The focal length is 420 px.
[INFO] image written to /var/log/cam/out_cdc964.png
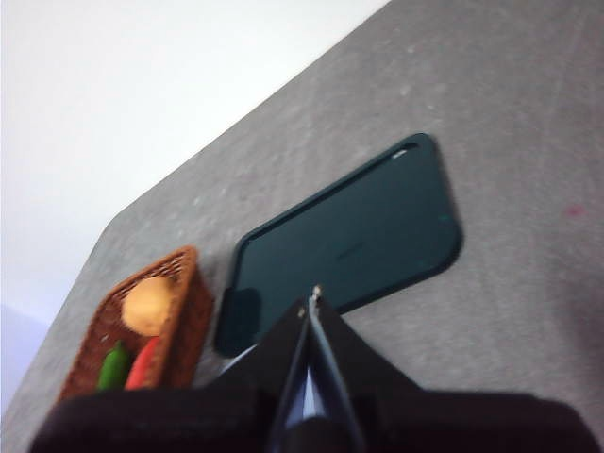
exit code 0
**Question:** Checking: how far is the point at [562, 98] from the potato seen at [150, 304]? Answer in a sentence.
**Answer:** The distance is about 42.4 cm.

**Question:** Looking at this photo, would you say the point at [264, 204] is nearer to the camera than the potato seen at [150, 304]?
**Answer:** no

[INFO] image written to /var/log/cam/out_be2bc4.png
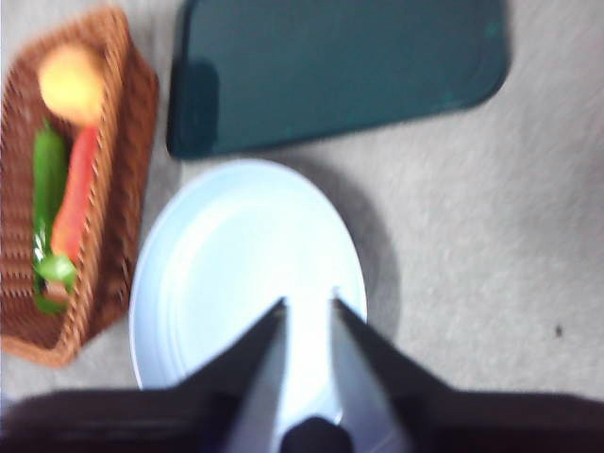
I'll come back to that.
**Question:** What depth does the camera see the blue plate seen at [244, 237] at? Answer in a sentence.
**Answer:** That's 31.4 cm.

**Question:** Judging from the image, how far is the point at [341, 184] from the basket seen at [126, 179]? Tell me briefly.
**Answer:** Roughly 17.3 cm in a straight line.

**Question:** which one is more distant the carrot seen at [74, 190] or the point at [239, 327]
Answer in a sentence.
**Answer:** The carrot seen at [74, 190] is further.

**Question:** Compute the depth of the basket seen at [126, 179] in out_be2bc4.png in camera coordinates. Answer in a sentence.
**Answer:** Its depth is about 33.6 cm.

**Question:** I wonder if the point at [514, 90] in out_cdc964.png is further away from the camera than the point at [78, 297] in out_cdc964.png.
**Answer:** no

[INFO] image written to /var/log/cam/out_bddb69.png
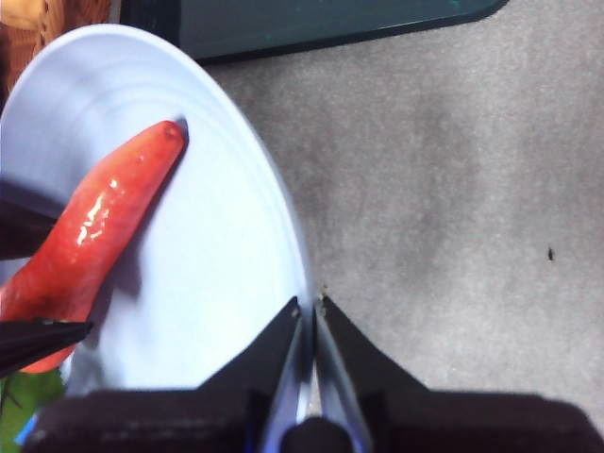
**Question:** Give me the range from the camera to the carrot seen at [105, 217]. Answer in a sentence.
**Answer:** Its depth is about 18.0 cm.

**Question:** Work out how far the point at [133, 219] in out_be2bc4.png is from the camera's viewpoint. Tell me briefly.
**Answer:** About 35.2 cm.

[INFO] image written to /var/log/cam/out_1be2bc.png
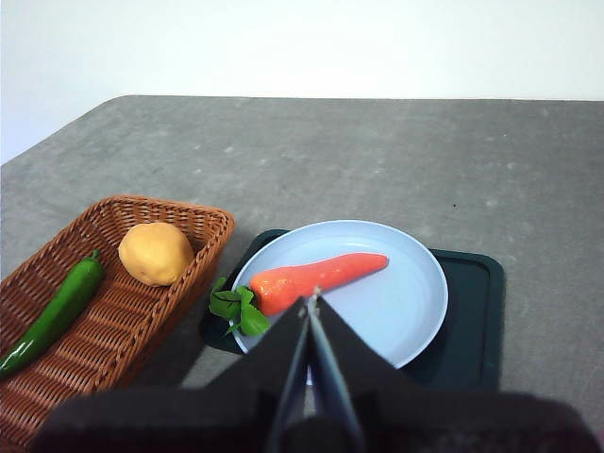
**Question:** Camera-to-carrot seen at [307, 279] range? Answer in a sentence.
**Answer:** I'd say 39.6 cm.

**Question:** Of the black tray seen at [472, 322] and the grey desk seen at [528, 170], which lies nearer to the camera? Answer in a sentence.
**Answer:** The black tray is closer to the camera.

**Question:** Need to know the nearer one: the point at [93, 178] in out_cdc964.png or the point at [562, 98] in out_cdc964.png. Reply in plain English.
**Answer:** The point at [562, 98] in out_cdc964.png, by the look of it.

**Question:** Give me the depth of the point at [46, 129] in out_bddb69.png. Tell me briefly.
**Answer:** 19.1 cm, roughly.

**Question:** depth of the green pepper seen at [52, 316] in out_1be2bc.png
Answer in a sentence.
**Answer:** It's roughly 41.3 cm from the lens.

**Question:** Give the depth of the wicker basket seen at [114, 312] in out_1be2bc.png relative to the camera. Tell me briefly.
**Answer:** 44.5 cm or so.

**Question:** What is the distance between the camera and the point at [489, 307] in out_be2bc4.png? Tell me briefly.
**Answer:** Maybe 22.1 cm.

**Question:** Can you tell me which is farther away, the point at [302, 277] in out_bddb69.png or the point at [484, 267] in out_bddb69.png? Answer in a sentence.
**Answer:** That would be the point at [484, 267] in out_bddb69.png.

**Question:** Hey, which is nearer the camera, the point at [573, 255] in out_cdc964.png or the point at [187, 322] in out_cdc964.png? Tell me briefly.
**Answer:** the point at [573, 255] in out_cdc964.png

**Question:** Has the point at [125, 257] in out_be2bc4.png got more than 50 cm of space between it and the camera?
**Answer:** no

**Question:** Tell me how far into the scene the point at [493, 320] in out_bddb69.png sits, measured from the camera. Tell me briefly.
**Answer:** Estimated at 21.1 cm.

